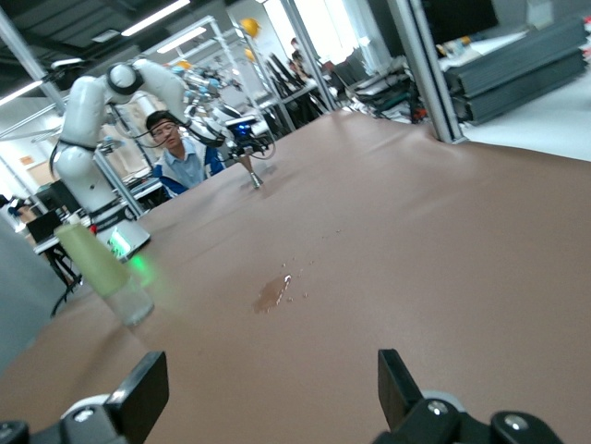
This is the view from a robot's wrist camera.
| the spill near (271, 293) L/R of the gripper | Left |
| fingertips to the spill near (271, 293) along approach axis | 41.6 centimetres |
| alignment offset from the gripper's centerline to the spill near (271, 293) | 2.8 centimetres left, then 10.4 centimetres down |
